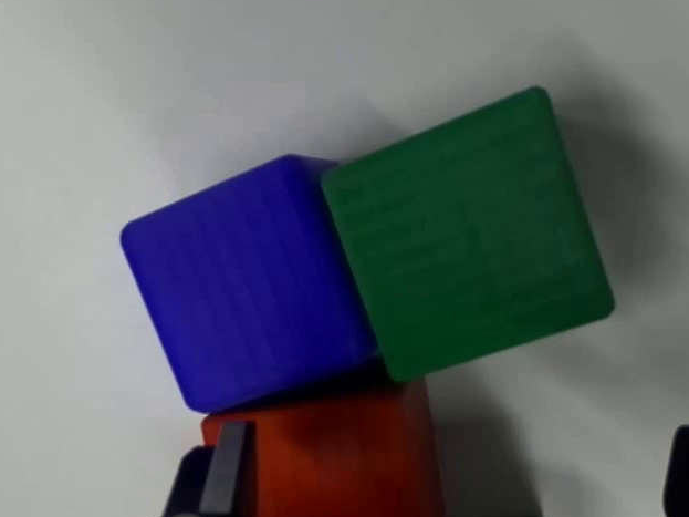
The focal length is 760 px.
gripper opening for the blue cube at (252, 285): 4.9 centimetres
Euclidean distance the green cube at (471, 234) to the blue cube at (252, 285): 5.0 centimetres
